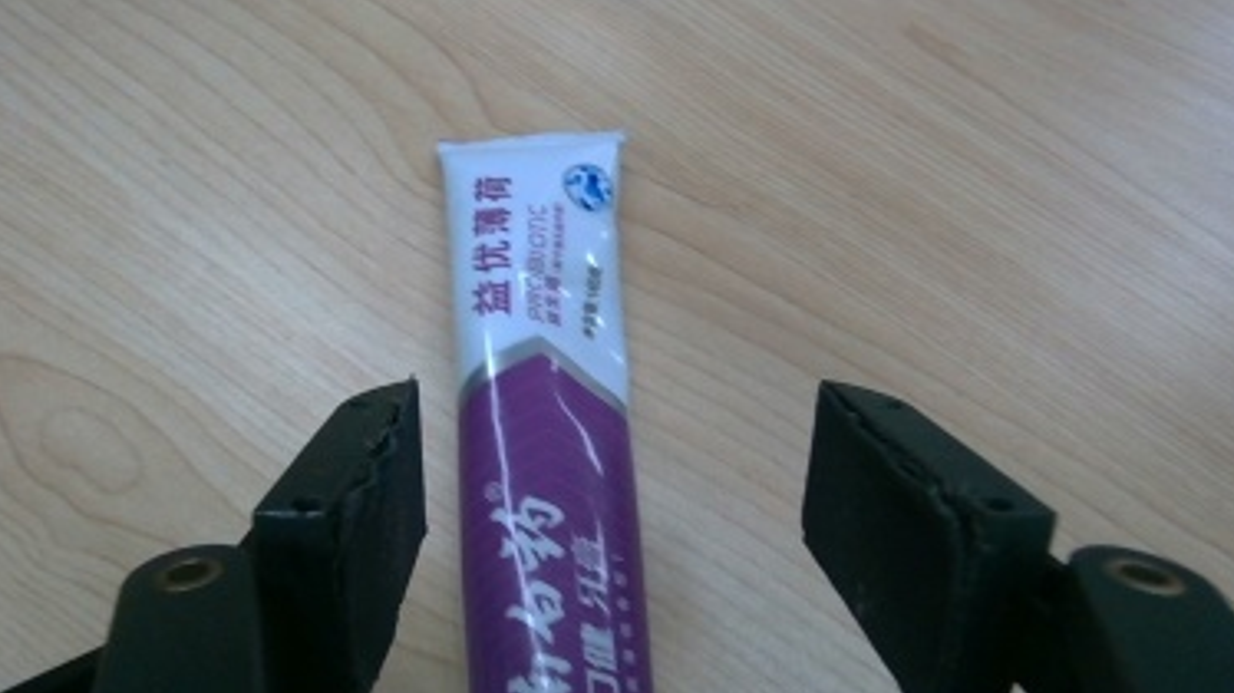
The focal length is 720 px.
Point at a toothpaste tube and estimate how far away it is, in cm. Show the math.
Pixel: (549, 532)
Edge pixels: (459, 466), (627, 456)
Size in pixels = sqrt((627 - 459)^2 + (466 - 456)^2) = 168 px
True size: about 3.2 cm
Depth = focal length * true size / size in pixels = 720 * 3.2 / 168 = 13.7 cm
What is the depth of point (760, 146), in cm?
19.0
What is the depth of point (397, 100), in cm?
18.5
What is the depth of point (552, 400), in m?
0.137
